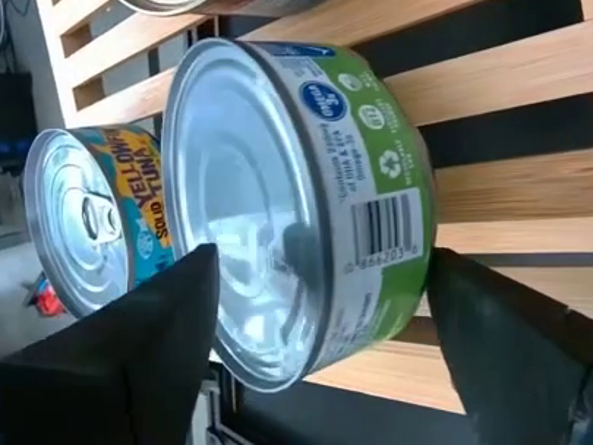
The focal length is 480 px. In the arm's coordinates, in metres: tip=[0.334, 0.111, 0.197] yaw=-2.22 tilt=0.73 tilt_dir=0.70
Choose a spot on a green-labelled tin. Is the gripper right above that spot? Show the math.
Green-labelled tin: at (302, 204)
Going straight down, the gripper lands at: (327, 268)
Gap right in the image: about 0.003 m
Gap up in the image: about 0.019 m
Image right, in the arm's axes = (cos(yaw), sin(yaw)) = (cos(-2.22), sin(-2.22)) = (-0.605, -0.797)
Image up, in the arm's axes = (-sin(yaw), cos(yaw)) = (0.797, -0.605)
Move = gap right * image right + gap up * image up = 0.003 * (-0.605, -0.797) + 0.019 * (0.797, -0.605) = (0.013, -0.014) m
Goal = tip + move = (0.334, 0.111) + (0.013, -0.014) = (0.347, 0.097) m
Distance to move = sqrt(0.013^2 + (-0.014)^2) = 0.019 m
Lined up (within 0.02 m)? 0.019 < 0.02, so yes
